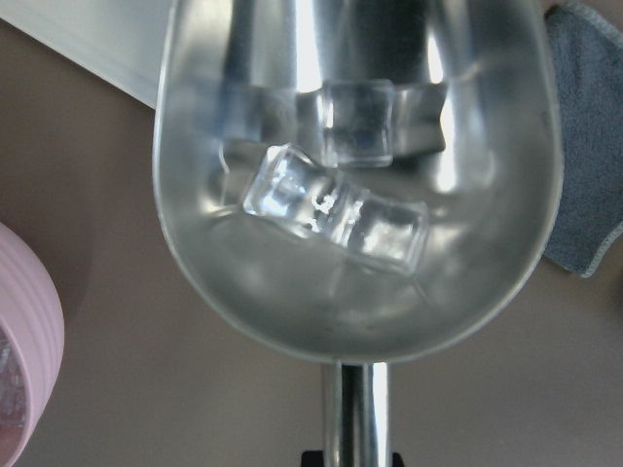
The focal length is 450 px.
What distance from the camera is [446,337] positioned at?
0.550ft

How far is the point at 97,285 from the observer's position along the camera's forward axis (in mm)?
325

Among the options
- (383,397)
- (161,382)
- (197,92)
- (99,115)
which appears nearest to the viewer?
(383,397)

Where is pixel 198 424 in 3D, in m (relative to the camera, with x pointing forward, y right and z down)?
(0.364, -0.093, 0.156)

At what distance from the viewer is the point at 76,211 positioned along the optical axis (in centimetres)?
30.6

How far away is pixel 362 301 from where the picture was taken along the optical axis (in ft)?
0.564

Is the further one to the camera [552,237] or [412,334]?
[552,237]

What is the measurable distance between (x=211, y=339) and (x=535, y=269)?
0.234 m

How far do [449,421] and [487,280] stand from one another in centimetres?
20.8

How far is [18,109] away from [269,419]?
283 millimetres

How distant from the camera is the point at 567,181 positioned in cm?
27.7

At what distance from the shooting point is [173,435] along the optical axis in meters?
0.369

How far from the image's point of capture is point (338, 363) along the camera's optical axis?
0.396ft

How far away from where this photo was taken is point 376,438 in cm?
11.4

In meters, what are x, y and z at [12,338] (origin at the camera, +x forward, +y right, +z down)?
(0.230, -0.154, 0.054)

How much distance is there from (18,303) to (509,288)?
24.7cm

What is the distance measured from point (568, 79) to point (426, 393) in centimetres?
23.3

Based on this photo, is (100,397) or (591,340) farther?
(100,397)

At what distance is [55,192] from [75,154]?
0.104 feet

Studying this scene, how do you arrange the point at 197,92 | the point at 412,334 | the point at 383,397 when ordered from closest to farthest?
1. the point at 383,397
2. the point at 412,334
3. the point at 197,92

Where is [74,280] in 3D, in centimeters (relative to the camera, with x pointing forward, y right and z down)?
(32.5, -17.2, 3.5)

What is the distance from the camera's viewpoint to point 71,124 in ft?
0.936

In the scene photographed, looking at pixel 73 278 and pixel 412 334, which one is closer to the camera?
pixel 412 334
